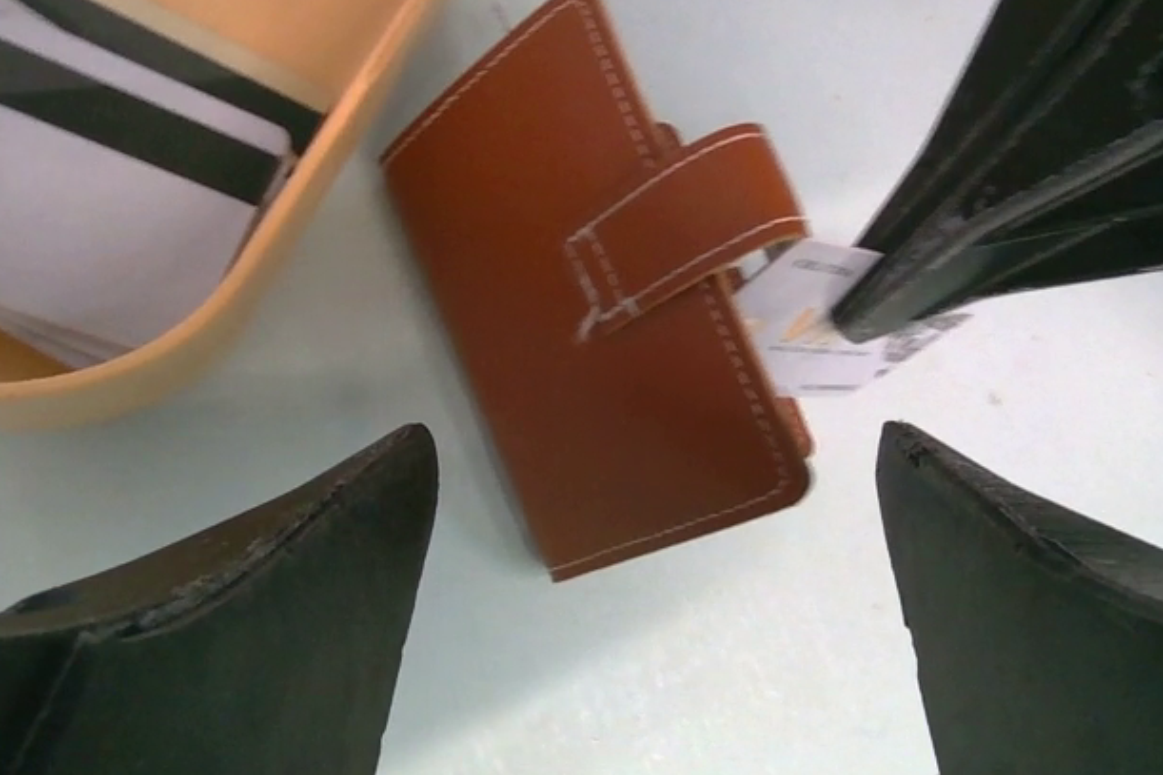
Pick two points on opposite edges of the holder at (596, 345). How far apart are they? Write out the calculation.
Physical span ≈ 10.4 cm
Opposite edges: (520, 23), (728, 526)
Span in pixels = √((728 − 520)² + (526 − 23)²) = 544 px
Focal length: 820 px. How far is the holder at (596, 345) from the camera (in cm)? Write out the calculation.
Distance = focal length × physical span / span in pixels = 820 × 10.4 / 544 = 15.7 cm
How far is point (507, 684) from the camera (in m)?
0.178
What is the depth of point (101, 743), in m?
0.061
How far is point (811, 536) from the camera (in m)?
0.226
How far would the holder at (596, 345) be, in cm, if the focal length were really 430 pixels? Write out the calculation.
Distance = focal length × physical span / span in pixels = 430 × 10.4 / 544 = 8.2 cm
